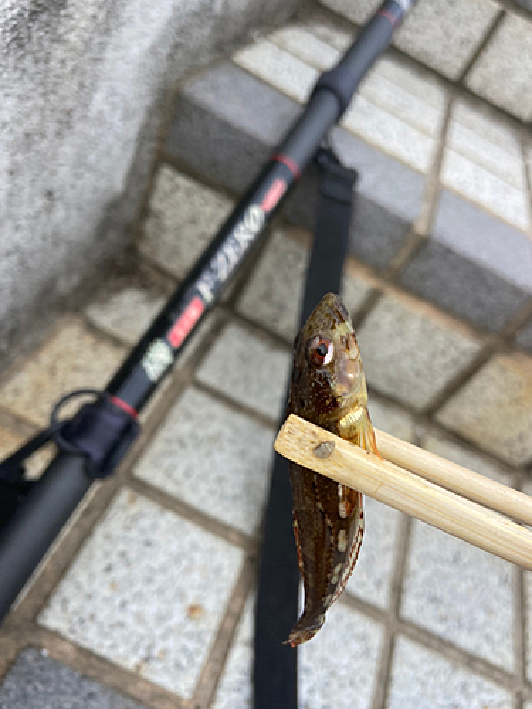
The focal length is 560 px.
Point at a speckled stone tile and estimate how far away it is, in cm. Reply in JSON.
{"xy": [146, 593], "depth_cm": 31.5}
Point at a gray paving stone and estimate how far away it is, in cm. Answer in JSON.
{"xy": [258, 124], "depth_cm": 36.3}
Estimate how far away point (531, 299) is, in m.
0.376
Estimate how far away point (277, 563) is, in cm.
32.6
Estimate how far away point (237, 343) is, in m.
0.429
